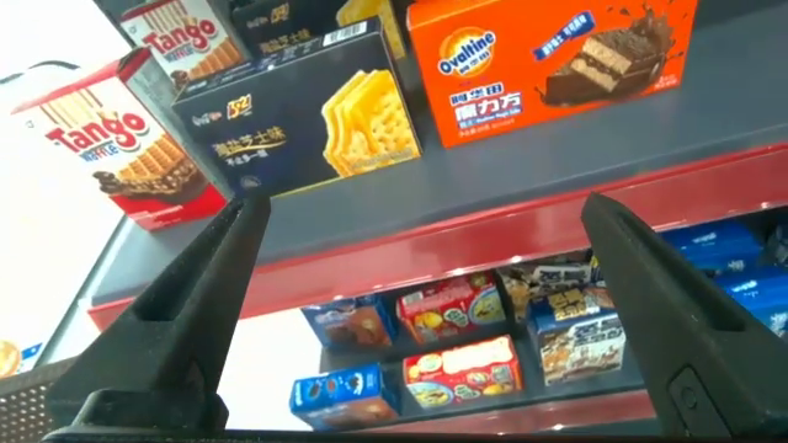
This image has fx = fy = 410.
What's the actual width across the black rectangular cracker box @ (x=297, y=118) in mm? Roughly is fine.
Just about 105 millimetres.
quick check: the orange cake box @ (x=461, y=374) or the black rectangular cracker box @ (x=297, y=118) closer to cam?
That would be the black rectangular cracker box.
What length does the orange cake box @ (x=461, y=374) have in mm? Roughly is fine.
Estimated 152 millimetres.
What's the as-the-crow-flies distance from the orange cake box @ (x=461, y=374) to the black rectangular cracker box @ (x=297, y=118) in mm? Roughly is fine.
I get 402 millimetres.
